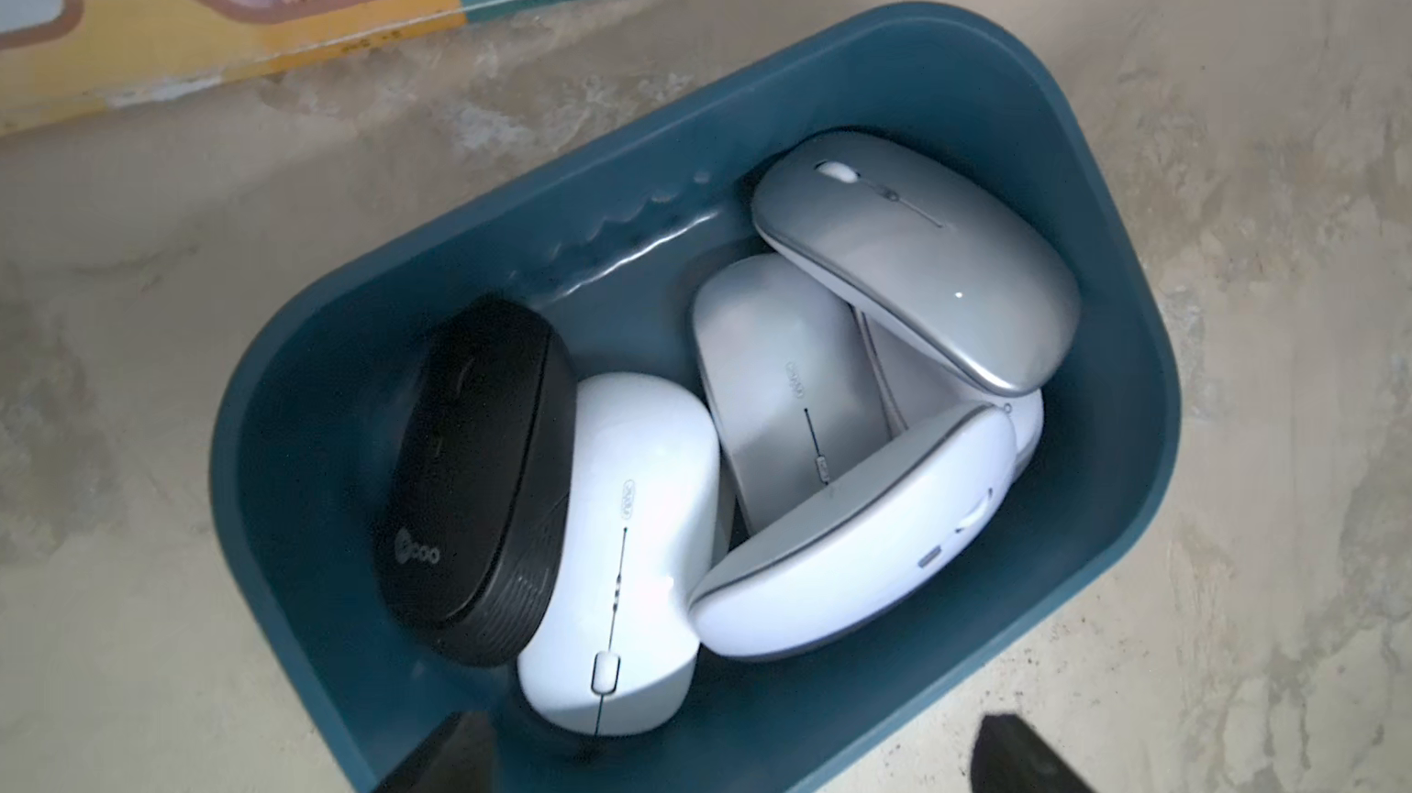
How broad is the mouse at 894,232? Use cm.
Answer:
5.3 cm
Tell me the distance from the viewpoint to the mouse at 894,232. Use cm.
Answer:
18.4 cm
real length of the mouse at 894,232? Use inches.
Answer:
4.2 in
